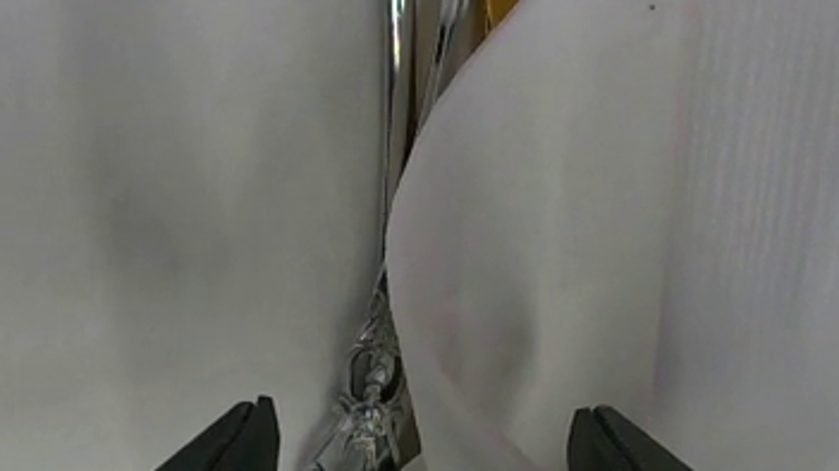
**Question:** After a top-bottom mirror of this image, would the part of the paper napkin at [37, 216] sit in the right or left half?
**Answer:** left

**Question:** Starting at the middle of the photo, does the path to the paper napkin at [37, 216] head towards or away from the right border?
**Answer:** away from

